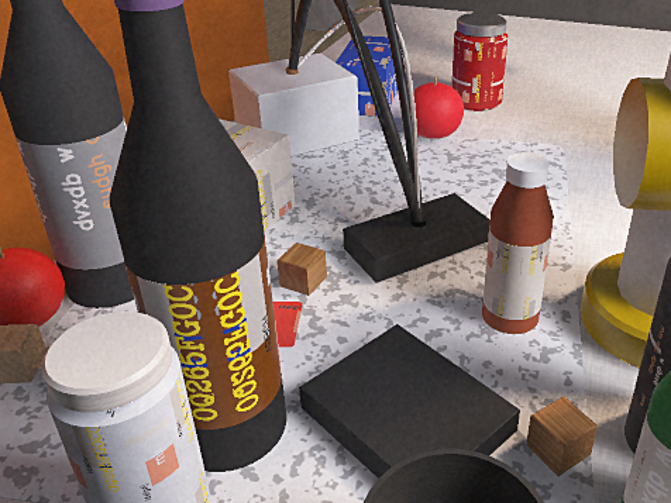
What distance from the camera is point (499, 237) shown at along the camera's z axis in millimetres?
490

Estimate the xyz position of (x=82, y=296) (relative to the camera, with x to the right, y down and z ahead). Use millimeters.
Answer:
(-205, 36, 587)

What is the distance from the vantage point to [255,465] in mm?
451

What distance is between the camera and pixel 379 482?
33.3 cm

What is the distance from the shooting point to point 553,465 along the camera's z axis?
424 mm

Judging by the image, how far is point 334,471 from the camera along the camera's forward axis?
1.451 feet

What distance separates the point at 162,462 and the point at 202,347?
0.062 metres

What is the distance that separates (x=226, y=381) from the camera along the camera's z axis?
0.405 meters

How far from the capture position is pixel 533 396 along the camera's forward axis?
1.572ft

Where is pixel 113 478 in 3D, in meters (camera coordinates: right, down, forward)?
(-0.106, 0.109, 0.350)

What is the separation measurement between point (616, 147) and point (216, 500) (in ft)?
1.195

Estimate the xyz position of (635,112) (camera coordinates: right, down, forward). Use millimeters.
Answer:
(203, -94, 433)

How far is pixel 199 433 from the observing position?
42.9 cm

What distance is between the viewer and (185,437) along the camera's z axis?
368 millimetres
